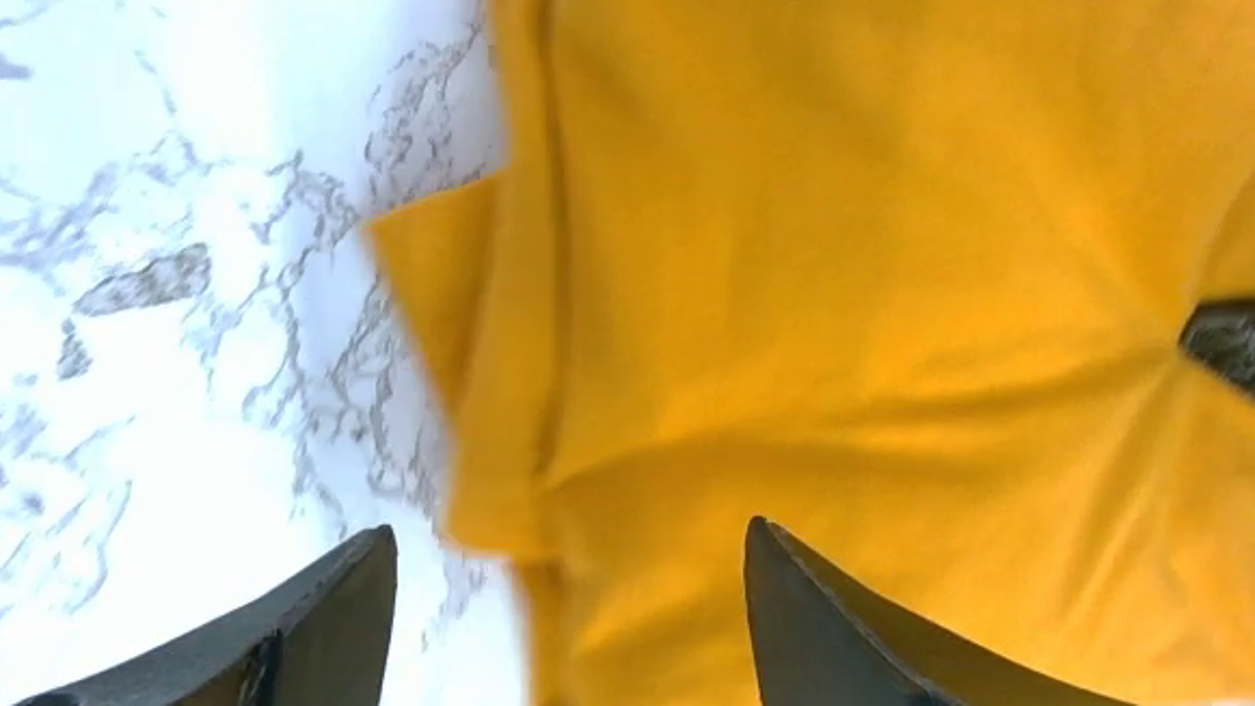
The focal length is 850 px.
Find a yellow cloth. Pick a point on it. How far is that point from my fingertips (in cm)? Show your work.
Where the fingertips would meet: at (566, 547), depth ≈ 14.9 cm
Yellow cloth: at (862, 212), depth ≈ 16.9 cm
Ahead = object depth - fingertip depth = 16.9 - 14.9 = 2.0 cm
Right of the fingertips ≈ 5.9 cm
Down from the fingertips ≈ -6.4 cm
Total distance = √(ahead² + right² + down²) = √(2.0² + 5.9² + (-6.4)²) = 8.9 cm
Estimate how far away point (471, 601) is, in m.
0.198
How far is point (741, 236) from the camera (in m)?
0.167
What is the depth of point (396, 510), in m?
0.187
